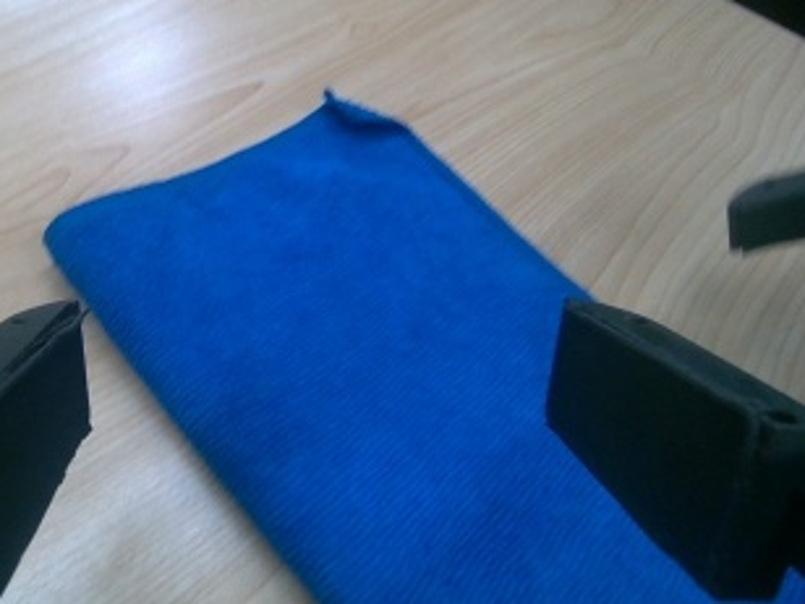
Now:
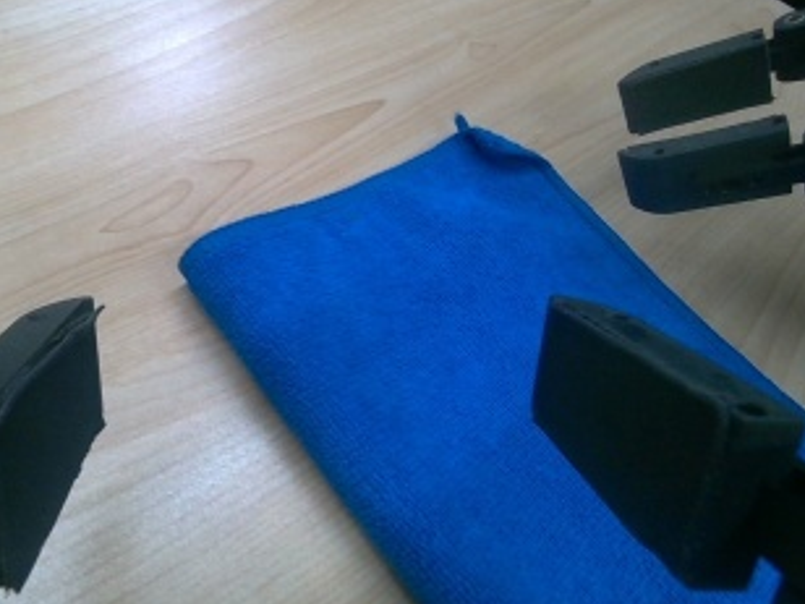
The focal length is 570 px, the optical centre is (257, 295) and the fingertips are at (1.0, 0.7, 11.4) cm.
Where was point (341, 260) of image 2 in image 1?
[200, 228]
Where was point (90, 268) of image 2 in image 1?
out of view
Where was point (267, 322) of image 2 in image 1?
[116, 285]
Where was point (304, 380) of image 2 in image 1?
[147, 334]
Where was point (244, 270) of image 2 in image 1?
[98, 241]
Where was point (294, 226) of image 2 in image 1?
[154, 200]
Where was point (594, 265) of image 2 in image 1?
[451, 218]
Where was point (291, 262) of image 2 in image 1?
[146, 232]
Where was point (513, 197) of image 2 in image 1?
[375, 162]
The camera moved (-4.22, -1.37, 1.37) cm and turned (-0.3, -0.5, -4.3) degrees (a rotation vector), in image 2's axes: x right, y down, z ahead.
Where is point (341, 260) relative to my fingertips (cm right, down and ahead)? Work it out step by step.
Match in image 1: (200, 228)
Lens distortion: small
Corrected for the turn = (200, 228) rotated by (0.3, 0.5, 4.3) degrees = (210, 221)
Parallax in x = 210 - 341 = -131 px
Pixels from centre = 210 - 257 = -47 px
Depth = (focal length * move right - pixels from centre * move ahead) / parallax = (570 * (-4.22) - (-47) * 1.37) / (-131) = (-2405.4 - (-64.39)) / (-131) = -2341.01 / (-131) = 17.9 cm
Right of the camera = (x - centre x) * depth / focal length = (341 - 257) * 17.9 / 570 = 2.6 cm
Down from the camera = (y - centre y) * depth / focal length = (260 - 295) * 17.9 / 570 = -1.1 cm
Offset = (right, down, depth) - fingertips = (2.6, -1.1, 17.9) - (1.0, 0.7, 11.4) = (1.6, -1.8, 6.5) cm
Would closing now pinch that exact spot? no
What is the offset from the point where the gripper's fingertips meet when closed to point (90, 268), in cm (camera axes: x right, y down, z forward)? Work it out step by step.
Match in image 1: out of view, so can't triangulate
Depth by eye: about 17.6 cm
Right of the camera = (x - centre x) * depth / focal length = (90 - 257) * 17.6 / 570 = -5.2 cm
Down from the camera = (y - centre y) * depth / focal length = (268 - 295) * 17.6 / 570 = -0.8 cm
Offset = (right, down, depth) - fingertips = (-5.2, -0.8, 17.6) - (1.0, 0.7, 11.4) = (-6.2, -1.5, 6.2) cm
Would closing now pinch that exact spot? no
